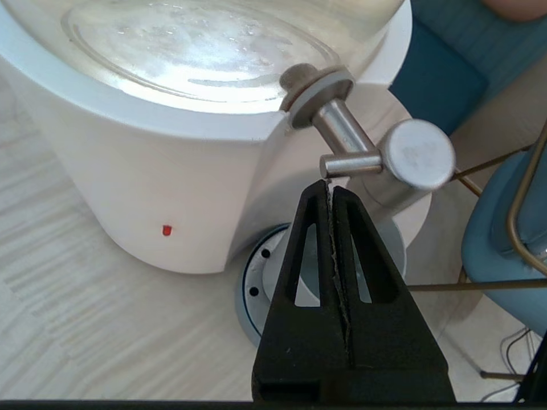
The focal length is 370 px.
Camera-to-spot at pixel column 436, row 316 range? about 110.0 cm
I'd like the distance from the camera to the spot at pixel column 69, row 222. about 35.9 cm
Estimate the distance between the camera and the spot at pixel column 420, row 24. about 108.8 cm
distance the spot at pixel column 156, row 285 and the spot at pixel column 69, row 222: about 10.2 cm
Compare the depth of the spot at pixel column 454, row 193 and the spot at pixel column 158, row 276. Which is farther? the spot at pixel column 454, row 193
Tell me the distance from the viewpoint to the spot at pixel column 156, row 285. about 35.3 cm
